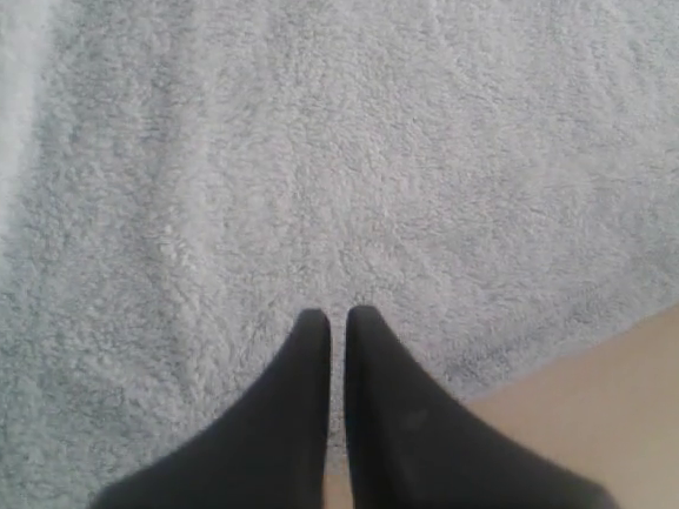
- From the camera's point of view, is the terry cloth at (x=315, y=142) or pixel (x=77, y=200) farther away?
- The terry cloth at (x=315, y=142) is more distant.
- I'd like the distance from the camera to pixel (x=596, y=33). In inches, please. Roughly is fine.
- It's roughly 9 inches from the lens.
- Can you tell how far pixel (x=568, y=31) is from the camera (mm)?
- Somewhere near 230 millimetres.
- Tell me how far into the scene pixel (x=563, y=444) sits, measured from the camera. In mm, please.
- Roughly 224 millimetres.
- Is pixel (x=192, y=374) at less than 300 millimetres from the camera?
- Yes.
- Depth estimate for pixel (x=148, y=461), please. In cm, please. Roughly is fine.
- Approximately 17 centimetres.
